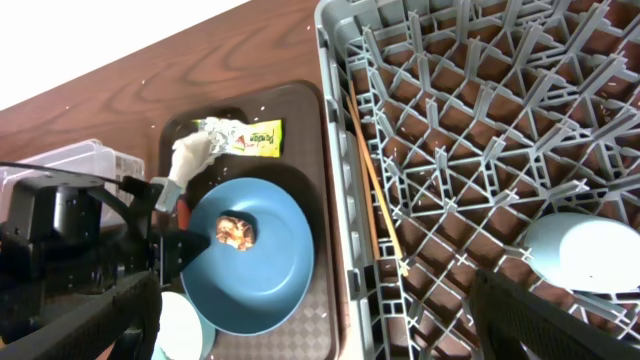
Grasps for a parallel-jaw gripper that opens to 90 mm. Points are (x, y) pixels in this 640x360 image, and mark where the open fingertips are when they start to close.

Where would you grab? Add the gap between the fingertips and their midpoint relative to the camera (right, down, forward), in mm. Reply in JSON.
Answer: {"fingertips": [[367, 88], [393, 82]], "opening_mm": 32, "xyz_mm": [79, -115, 402]}

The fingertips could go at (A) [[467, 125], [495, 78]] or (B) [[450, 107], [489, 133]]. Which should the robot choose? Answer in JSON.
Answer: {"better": "A", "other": "misses"}

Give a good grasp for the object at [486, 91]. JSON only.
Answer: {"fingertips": [[466, 101], [500, 105]]}

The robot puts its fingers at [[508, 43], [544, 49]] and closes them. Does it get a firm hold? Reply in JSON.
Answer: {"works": true}

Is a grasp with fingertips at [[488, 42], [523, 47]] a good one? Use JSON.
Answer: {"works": false, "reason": "finger_hits_object"}

